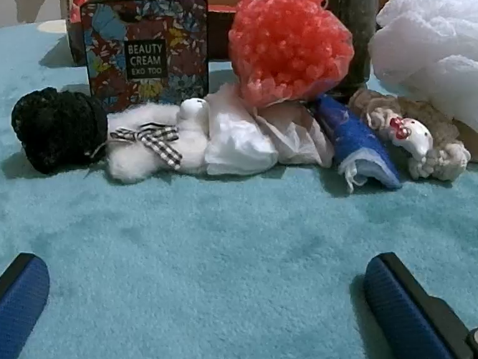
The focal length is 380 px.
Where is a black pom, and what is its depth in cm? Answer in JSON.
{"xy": [61, 130], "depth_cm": 14.9}
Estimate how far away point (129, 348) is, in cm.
8.8
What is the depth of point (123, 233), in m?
0.13
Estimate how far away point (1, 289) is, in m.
0.08
